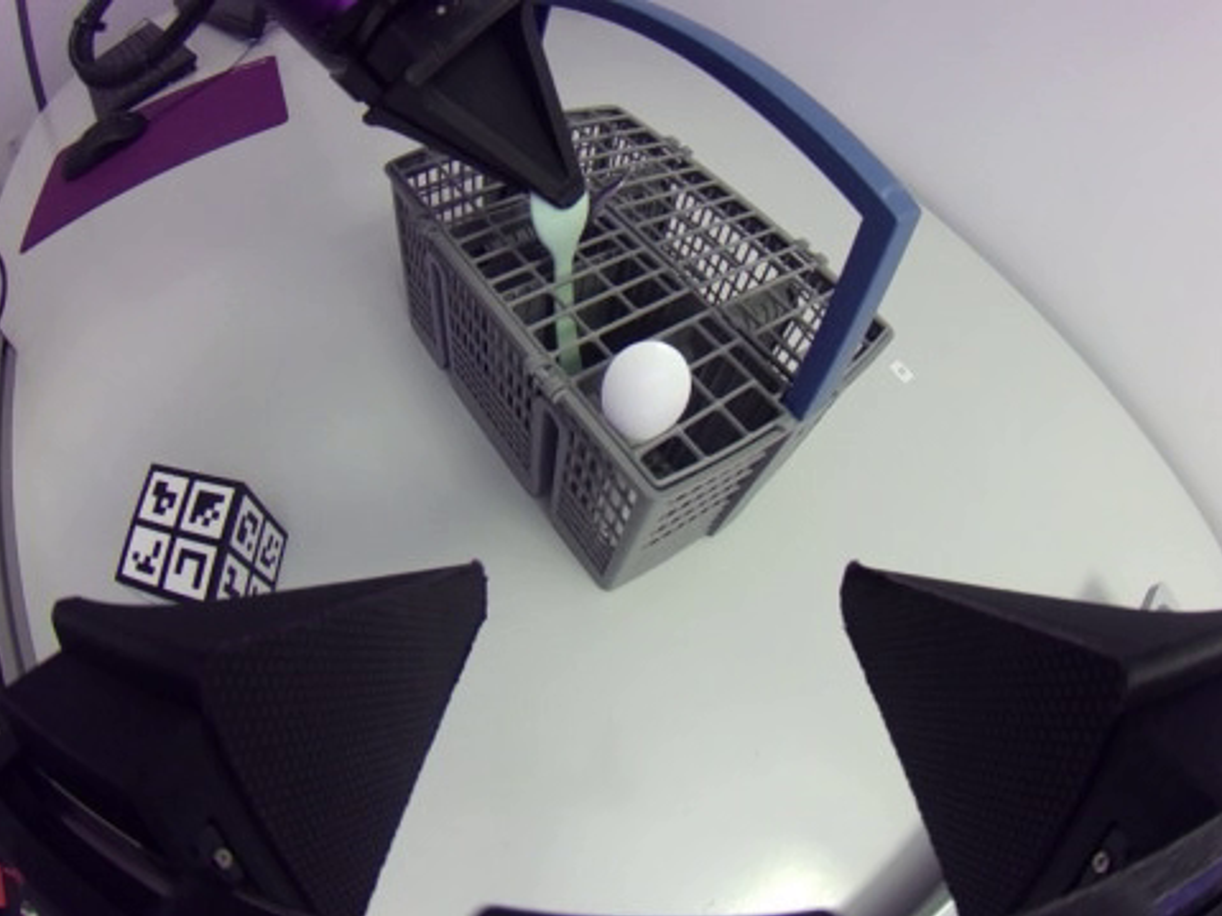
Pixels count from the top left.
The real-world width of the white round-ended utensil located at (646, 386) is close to 2.8 centimetres.
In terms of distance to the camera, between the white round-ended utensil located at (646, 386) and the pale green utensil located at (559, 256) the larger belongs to the pale green utensil.
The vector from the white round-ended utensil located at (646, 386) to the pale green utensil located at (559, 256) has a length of 7.3 centimetres.
